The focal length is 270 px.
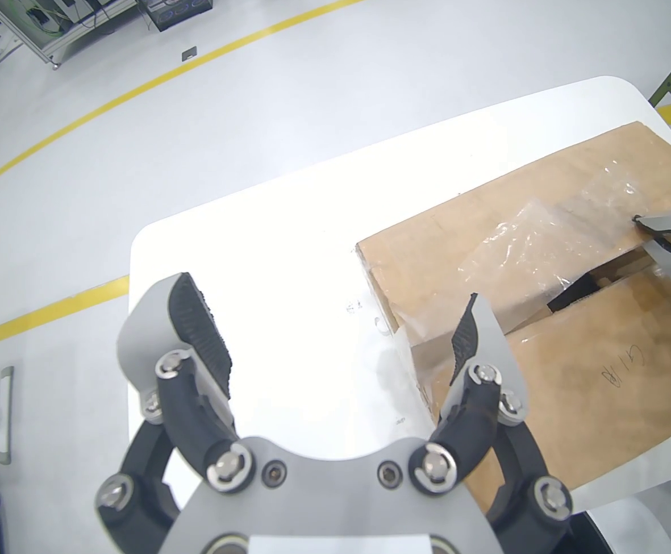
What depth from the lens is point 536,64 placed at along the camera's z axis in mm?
1225

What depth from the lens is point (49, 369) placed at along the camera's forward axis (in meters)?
1.235

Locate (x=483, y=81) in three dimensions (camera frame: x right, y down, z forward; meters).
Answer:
(0.701, -0.926, 1.248)

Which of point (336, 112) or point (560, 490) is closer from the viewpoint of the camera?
point (560, 490)

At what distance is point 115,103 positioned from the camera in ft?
5.834

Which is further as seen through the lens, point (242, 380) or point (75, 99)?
point (75, 99)

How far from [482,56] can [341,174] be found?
1.415 metres

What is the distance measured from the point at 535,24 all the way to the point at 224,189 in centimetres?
183.5

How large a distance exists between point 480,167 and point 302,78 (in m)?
1.449

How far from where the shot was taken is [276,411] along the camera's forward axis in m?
0.386

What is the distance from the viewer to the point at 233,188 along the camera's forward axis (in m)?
1.328

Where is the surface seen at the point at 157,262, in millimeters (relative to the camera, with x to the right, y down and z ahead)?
(-345, -28, 514)

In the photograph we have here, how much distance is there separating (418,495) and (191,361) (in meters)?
0.070

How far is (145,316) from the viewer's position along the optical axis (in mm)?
86

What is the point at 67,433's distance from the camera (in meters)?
1.111

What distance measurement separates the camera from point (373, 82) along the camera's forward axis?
137.0 centimetres

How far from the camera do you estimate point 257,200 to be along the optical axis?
0.510 m

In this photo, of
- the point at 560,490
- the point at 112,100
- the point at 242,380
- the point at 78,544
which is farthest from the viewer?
the point at 112,100

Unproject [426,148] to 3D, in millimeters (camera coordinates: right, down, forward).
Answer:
(158, -222, 469)

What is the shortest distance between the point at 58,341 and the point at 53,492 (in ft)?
2.276

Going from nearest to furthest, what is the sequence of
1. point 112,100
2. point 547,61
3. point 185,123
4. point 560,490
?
point 560,490, point 547,61, point 185,123, point 112,100

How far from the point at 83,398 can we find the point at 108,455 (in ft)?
0.969
